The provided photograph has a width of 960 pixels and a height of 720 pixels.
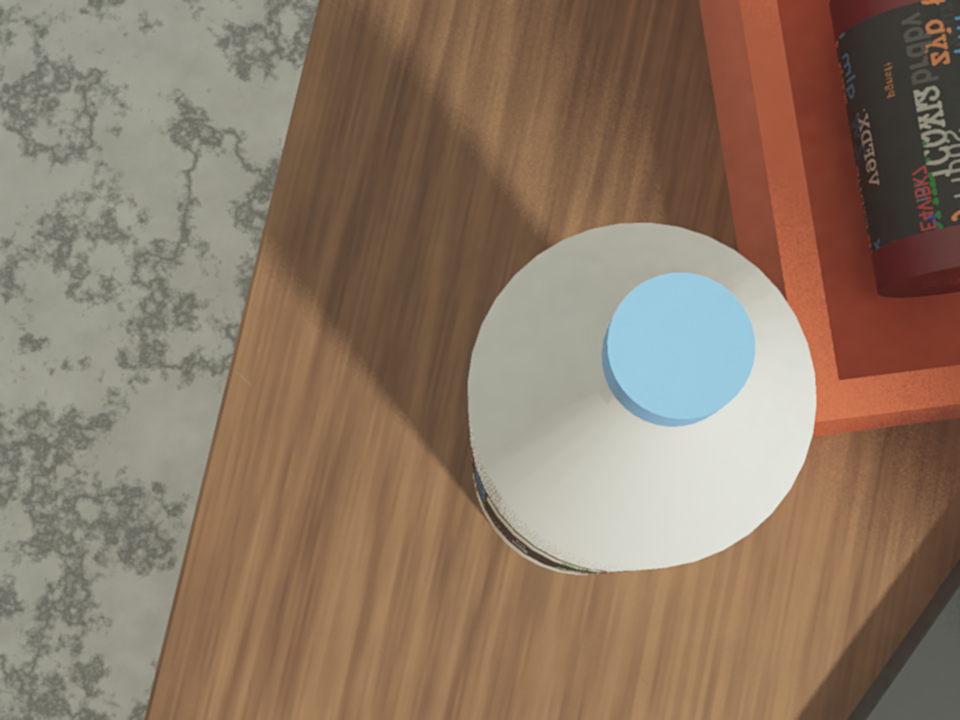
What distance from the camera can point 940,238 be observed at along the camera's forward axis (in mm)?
569

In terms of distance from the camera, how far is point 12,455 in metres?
1.228

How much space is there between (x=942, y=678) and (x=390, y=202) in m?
0.286

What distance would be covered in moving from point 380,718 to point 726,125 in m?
0.273

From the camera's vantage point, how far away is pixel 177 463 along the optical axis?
1.227 m

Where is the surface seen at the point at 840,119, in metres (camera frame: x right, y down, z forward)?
(0.148, -0.099, 0.640)

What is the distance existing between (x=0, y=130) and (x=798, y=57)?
0.815 metres

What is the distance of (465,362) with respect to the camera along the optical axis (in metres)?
0.628

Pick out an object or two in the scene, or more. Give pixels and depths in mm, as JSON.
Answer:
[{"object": "bottle", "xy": [636, 401], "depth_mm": 313}]

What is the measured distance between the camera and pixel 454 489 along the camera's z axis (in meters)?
0.621

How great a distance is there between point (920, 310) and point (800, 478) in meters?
0.084

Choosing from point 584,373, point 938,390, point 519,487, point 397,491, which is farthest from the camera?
point 397,491

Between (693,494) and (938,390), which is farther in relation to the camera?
(938,390)

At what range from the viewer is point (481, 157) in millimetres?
641

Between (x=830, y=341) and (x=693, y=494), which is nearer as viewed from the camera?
(x=693, y=494)

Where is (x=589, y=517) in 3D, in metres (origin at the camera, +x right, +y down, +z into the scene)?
(0.026, 0.038, 0.372)

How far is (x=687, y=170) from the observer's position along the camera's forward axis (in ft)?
2.099

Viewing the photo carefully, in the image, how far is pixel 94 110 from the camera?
1269mm
